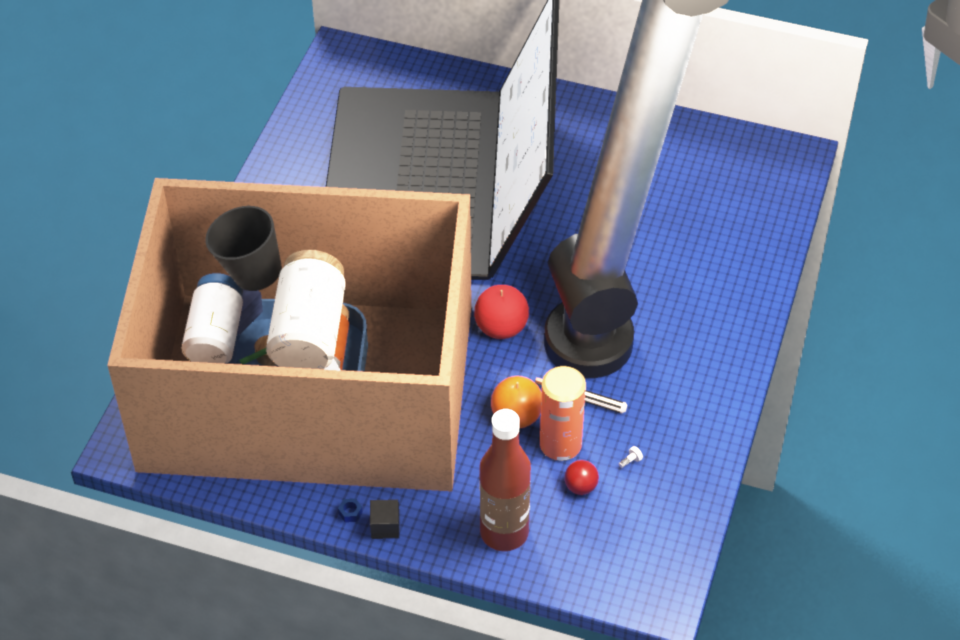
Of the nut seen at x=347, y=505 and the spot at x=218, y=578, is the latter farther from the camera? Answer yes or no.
no

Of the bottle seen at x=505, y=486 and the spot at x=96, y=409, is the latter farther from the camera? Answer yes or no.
yes

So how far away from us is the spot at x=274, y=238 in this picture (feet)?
7.6 feet

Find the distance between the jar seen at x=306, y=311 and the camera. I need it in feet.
7.3 feet

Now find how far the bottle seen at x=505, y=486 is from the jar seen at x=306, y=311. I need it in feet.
1.0 feet

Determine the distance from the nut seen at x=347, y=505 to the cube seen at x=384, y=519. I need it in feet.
0.2 feet

